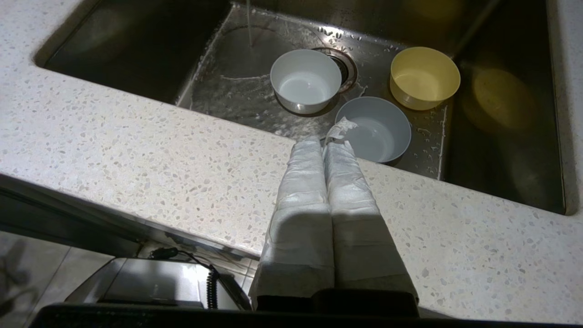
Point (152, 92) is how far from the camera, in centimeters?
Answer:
The depth is 45.5 cm.
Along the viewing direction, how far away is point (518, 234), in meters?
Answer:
Point (518, 234) sits about 0.221 m away.
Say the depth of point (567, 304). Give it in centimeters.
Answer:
I'd say 20.1 cm.
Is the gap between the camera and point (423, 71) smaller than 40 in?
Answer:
yes
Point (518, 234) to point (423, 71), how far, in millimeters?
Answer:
Around 397 mm.
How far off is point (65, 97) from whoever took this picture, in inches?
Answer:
Somewhere near 10.0 in.
